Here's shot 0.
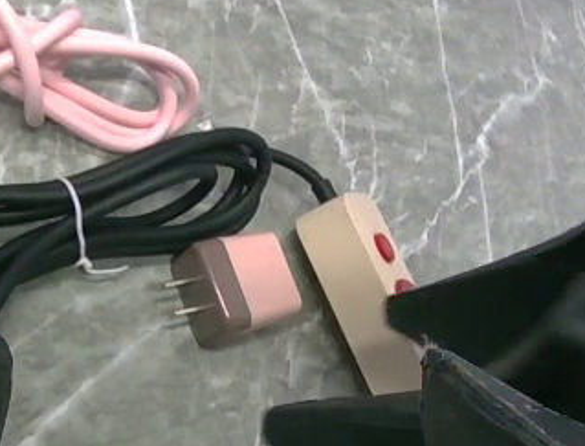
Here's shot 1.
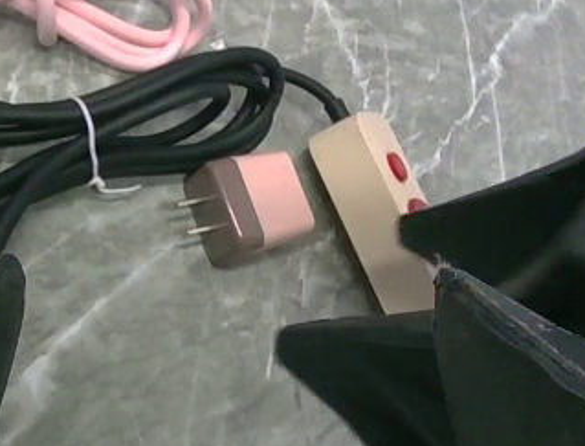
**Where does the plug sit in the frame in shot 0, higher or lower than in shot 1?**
Lower

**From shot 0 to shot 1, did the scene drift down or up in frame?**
Up

